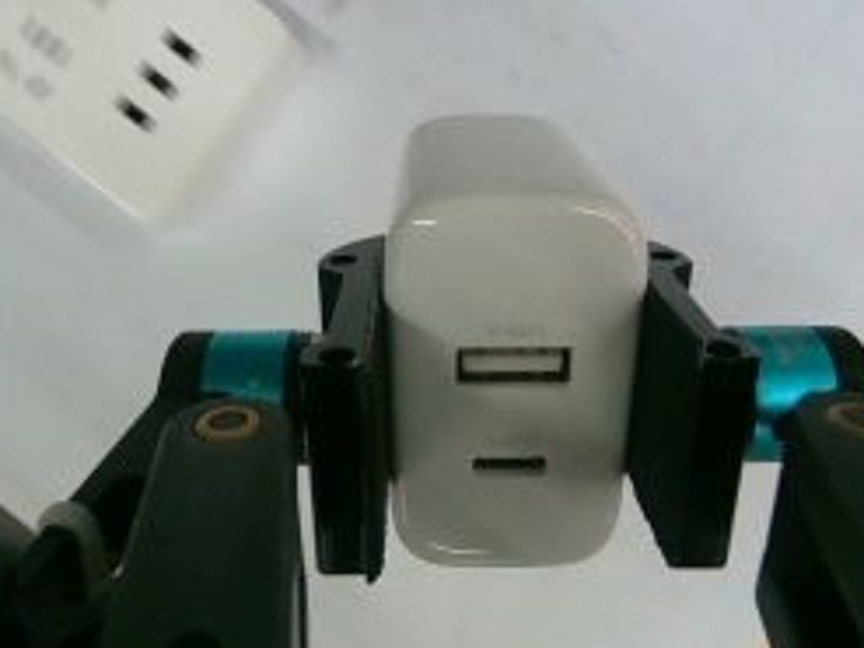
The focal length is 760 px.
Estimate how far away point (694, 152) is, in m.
0.279
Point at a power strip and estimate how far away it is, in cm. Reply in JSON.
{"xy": [92, 29], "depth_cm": 26.1}
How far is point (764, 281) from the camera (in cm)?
27.9
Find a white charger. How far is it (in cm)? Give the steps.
Position in the image: (512, 274)
Edges: (393, 341), (634, 341)
Apparent size = 634 - 393 = 241 px
True size ≈ 3.1 cm
Distance = focal length · true size / apparent size = 760 · 3.1 / 241 = 9.8 cm
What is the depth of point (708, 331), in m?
0.086
